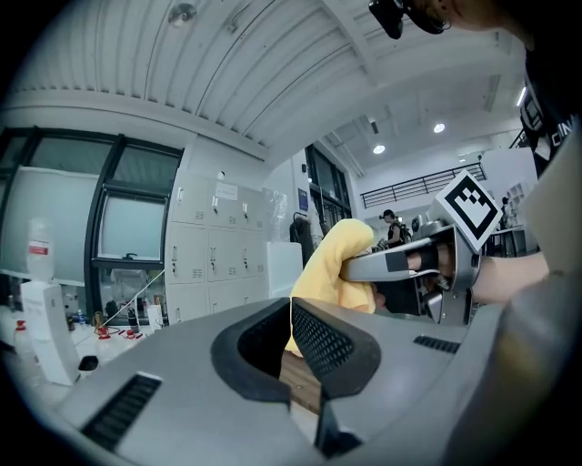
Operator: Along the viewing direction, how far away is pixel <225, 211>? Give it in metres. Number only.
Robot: 1.20
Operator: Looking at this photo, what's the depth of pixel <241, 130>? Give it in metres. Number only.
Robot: 1.74
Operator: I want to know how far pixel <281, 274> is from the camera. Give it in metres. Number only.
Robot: 1.49
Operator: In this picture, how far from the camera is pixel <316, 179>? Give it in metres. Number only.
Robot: 4.04
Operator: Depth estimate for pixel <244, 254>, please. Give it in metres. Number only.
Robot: 1.28
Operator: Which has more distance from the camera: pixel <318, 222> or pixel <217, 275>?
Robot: pixel <318, 222>
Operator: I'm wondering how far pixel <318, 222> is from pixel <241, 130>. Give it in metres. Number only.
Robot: 1.87
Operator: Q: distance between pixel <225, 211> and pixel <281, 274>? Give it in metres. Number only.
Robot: 0.88
